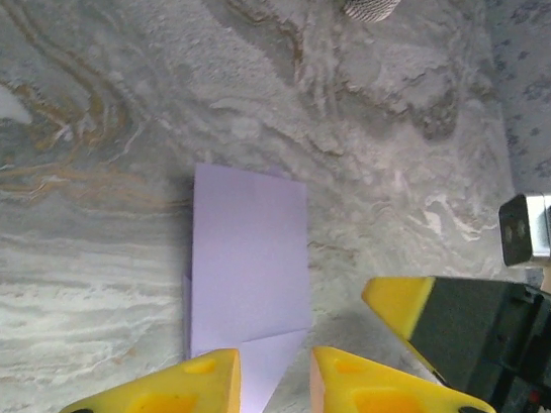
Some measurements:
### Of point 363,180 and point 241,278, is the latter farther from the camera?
no

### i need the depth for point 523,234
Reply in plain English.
Maybe 0.225 meters.

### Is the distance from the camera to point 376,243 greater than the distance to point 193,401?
yes

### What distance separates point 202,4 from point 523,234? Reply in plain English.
About 0.234 meters apart.

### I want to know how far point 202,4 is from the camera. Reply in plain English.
0.248 meters from the camera.

